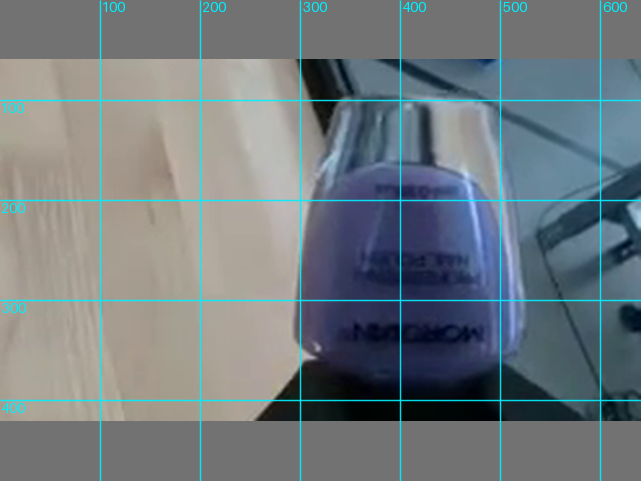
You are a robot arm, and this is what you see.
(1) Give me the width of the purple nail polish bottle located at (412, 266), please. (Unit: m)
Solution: ~0.024 m
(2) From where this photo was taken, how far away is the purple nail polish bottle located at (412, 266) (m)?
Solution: ~0.088 m
